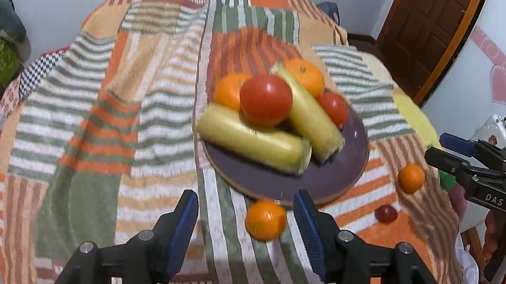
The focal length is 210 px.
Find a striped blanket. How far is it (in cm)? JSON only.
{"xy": [163, 138], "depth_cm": 22.6}
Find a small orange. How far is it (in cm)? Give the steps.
Position in the image: (266, 219)
Endpoints: (245, 216), (286, 225)
Apparent size = √((286 - 245)² + (225 - 216)²) = 42 px
Actual size ≈ 3.4 cm
Depth = focal length × actual size / apparent size = 210 × 3.4 / 42 = 17.0 cm
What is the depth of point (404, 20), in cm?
135.9
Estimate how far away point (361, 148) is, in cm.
22.1
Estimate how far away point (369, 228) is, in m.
0.179
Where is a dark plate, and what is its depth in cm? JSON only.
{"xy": [330, 180], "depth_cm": 20.3}
